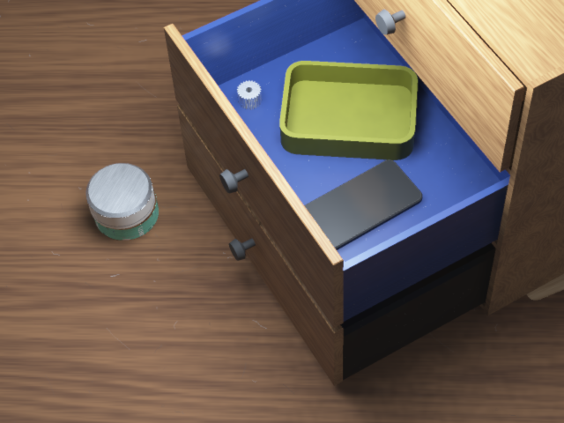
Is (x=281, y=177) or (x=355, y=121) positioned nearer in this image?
(x=281, y=177)

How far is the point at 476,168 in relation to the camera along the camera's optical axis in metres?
1.505

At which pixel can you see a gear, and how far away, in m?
(249, 95), 1.552 m

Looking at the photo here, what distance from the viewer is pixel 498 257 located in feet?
4.790

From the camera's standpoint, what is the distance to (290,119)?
1.553 m

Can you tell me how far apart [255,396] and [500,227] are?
360 mm

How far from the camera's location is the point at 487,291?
1.535 m

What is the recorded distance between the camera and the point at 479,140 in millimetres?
1335

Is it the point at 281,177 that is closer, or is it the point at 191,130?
the point at 281,177

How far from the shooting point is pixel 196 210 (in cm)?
167.6

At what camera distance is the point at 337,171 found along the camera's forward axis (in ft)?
4.956

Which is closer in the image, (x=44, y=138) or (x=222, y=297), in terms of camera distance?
(x=222, y=297)

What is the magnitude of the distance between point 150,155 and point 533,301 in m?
0.549

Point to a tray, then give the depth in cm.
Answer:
(349, 110), 155.7 cm

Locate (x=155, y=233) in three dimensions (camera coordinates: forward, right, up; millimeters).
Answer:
(1657, -165, -29)

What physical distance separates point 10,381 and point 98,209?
0.782 feet

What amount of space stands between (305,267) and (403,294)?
9.21 inches

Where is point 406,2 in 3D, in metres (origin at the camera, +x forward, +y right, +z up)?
(1.343, 0.132, 0.222)

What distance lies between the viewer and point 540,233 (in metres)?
1.469
